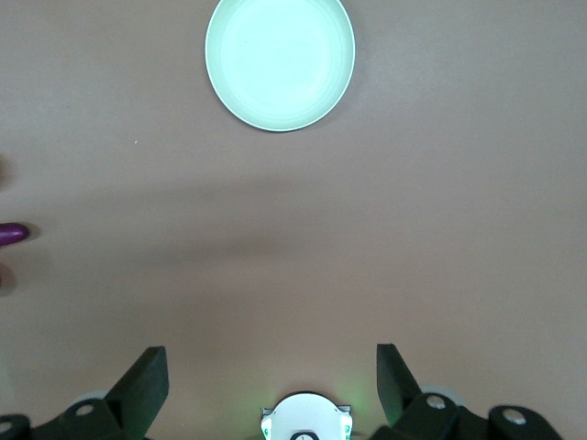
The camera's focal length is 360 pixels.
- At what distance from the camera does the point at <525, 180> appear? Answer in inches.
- 23.2 in
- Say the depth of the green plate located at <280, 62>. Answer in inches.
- 21.6 in
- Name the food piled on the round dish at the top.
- There isn't any food on it, as the dish is empty.
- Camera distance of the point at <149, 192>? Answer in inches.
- 24.1 in
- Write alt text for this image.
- A view from above a robot gripper shows a pale mint plate on a plain greyish-beige surface, with a purple object at the left edge.
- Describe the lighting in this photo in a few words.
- Dim and soft, with blurry shadows.
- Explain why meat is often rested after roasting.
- Resting lets the juices settle and thicken, so less runs out when the meat is carved.
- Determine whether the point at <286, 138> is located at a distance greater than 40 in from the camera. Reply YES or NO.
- NO
